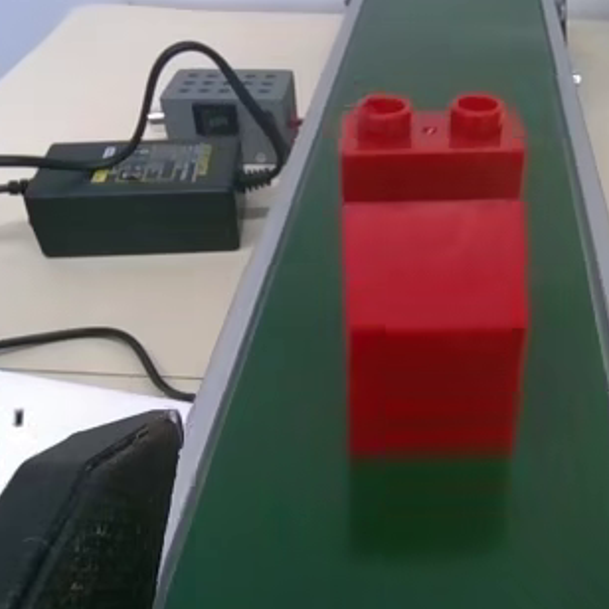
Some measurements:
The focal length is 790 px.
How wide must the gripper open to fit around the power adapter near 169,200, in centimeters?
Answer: 4.3
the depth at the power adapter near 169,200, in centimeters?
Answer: 32.3
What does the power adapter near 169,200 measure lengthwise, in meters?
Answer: 0.086
